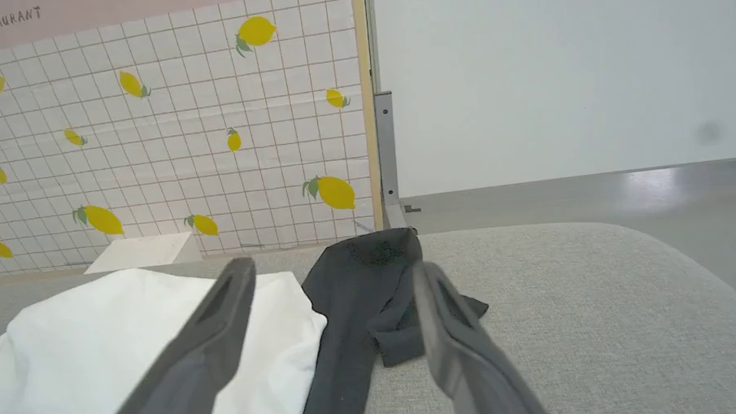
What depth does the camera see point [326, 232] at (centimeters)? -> 95
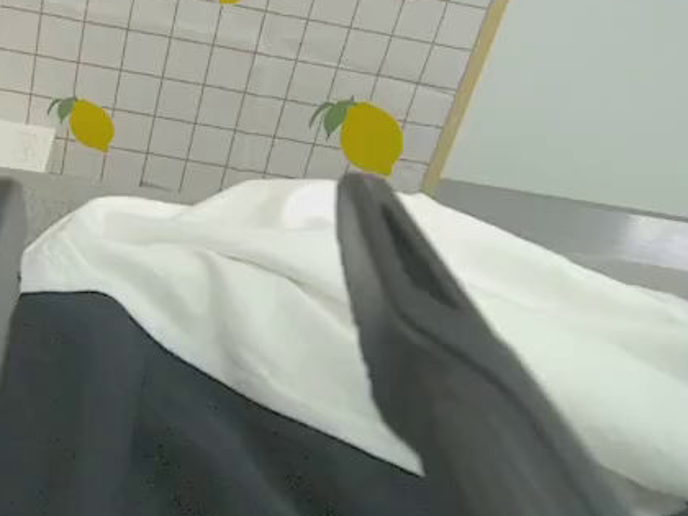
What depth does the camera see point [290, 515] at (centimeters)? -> 25
